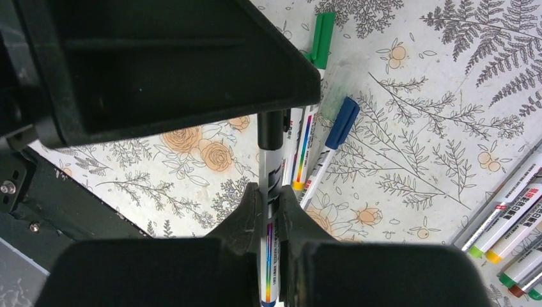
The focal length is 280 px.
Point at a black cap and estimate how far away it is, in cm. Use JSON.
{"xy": [270, 131], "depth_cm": 11.3}
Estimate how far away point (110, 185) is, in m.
0.277
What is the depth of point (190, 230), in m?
0.272
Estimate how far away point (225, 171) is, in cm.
25.2
